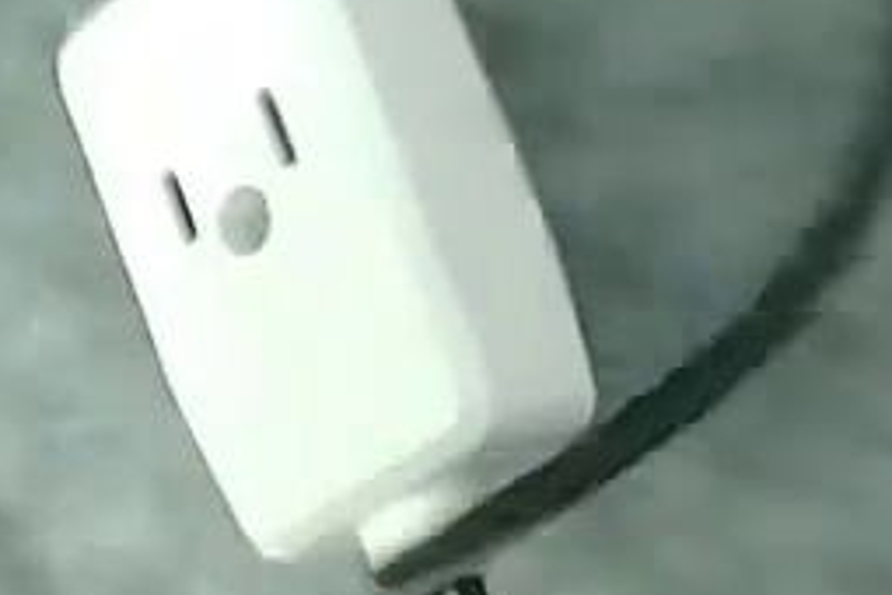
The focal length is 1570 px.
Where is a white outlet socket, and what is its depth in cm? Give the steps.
Position in the image: (323, 218)
Opposite edges: (138, 293), (512, 136)
Apparent span = √((512 − 138)² + (293 − 136)²) = 406 px
Real span ≈ 3.4 cm
Depth = focal length × real span ÷ apparent span = 1570 × 3.4 ÷ 406 = 13.1 cm
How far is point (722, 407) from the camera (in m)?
0.152
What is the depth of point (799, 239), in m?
0.150
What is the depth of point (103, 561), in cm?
15.6
